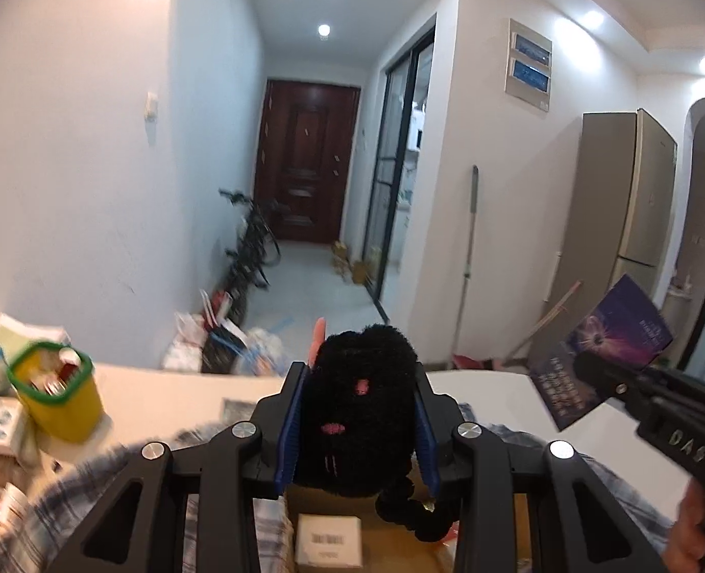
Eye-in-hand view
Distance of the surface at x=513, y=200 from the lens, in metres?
1.495 metres
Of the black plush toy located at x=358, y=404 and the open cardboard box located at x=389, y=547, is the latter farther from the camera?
yes
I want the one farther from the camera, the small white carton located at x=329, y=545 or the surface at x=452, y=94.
the surface at x=452, y=94
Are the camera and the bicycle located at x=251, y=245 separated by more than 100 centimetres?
yes
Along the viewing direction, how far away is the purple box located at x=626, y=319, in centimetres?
12.7 centimetres
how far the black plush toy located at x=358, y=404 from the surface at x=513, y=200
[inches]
67.9 inches
